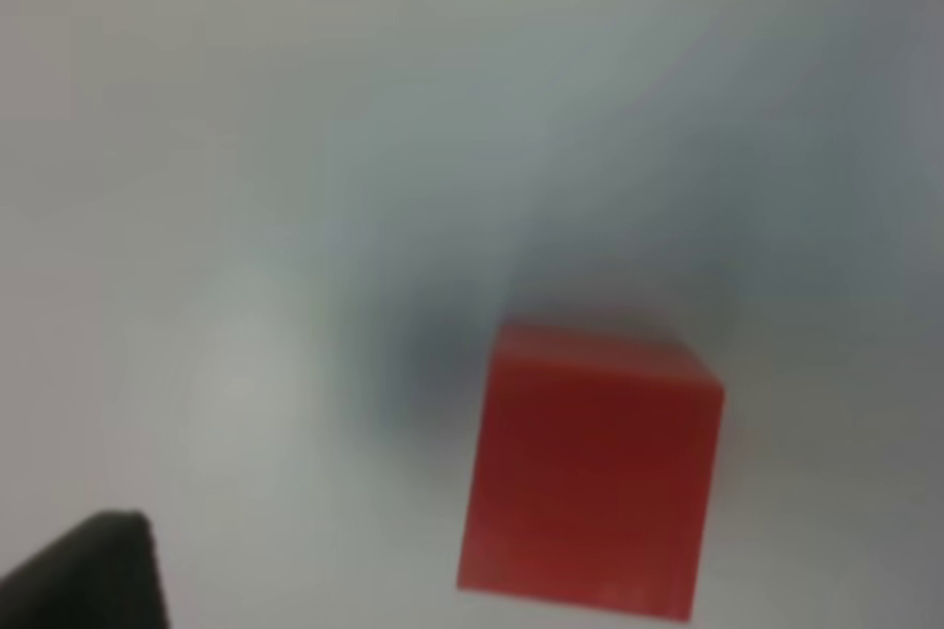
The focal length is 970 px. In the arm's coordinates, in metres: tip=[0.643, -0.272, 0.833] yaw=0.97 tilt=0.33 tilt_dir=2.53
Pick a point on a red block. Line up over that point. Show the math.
Red block: at (599, 439)
Going straight down, the gripper lands at: (538, 479)
Error right in the picture: about 0.010 m
Error up in the picture: about 0.006 m
Picture right, in the arm's axes = (cos(yaw), sin(yaw)) = (cos(0.97), sin(0.97)) = (0.565, 0.825)
Picture up, in the arm's axes = (-sin(yaw), cos(yaw)) = (-0.825, 0.565)
Move = error right * picture right + error up * picture up = 0.010 * (0.565, 0.825) + 0.006 * (-0.825, 0.565) = (0.001, 0.012) m
Target = tip + move = (0.643, -0.272) + (0.001, 0.012) = (0.644, -0.260) m
Distance to move = sqrt(0.001^2 + 0.012^2) = 0.012 m
Lined up to begin with (within 0.02 m)? 0.012 < 0.02, so yes
